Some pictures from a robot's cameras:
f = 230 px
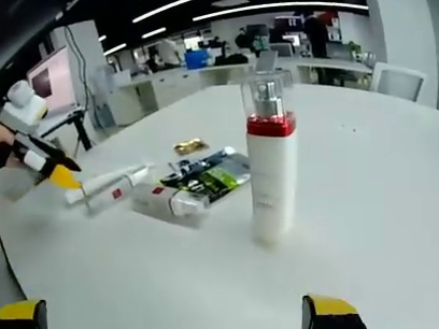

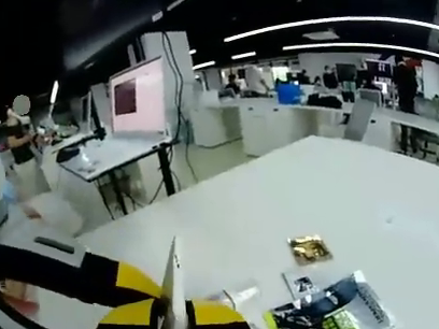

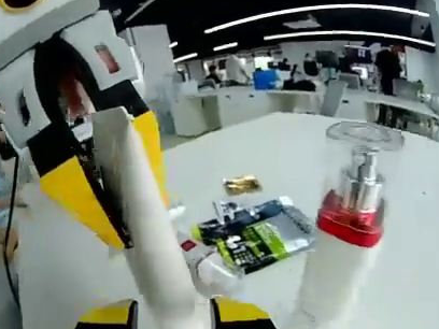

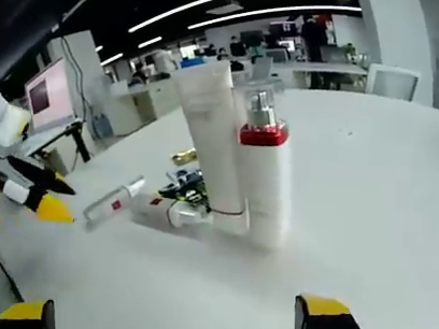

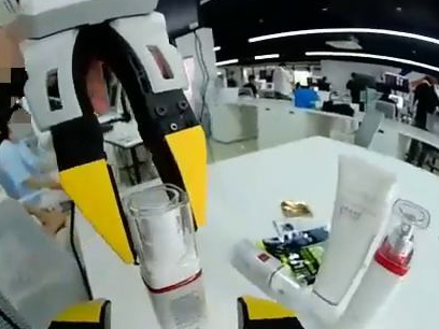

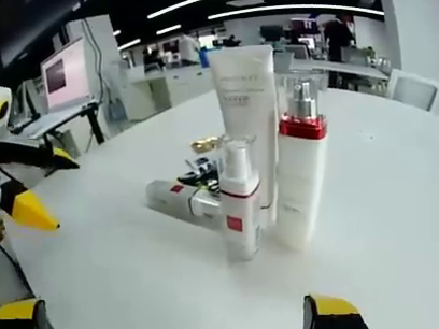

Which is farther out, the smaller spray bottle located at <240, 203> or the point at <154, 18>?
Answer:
point at <154, 18>
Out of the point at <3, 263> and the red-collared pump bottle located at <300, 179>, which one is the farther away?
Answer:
point at <3, 263>
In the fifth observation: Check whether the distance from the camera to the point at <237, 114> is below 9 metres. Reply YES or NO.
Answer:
YES
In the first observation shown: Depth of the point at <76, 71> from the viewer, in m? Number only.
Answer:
3.60
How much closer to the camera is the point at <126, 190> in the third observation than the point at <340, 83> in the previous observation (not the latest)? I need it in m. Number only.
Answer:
4.19
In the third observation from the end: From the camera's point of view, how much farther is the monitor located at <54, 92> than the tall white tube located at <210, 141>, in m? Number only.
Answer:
0.42
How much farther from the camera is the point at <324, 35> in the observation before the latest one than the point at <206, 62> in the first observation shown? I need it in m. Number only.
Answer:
1.59
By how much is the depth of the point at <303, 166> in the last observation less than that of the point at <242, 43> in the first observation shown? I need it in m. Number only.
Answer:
4.72
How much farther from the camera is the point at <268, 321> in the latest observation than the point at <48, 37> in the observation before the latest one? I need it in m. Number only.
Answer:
0.07
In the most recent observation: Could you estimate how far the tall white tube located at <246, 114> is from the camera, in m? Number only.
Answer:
0.20
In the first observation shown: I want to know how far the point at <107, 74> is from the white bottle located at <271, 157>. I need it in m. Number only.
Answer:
4.04
